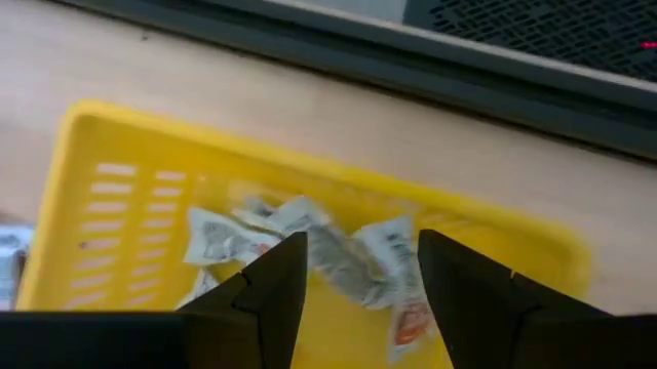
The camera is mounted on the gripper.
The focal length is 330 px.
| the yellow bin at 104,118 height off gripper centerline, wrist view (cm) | 4 up |
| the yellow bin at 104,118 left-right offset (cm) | 8 left |
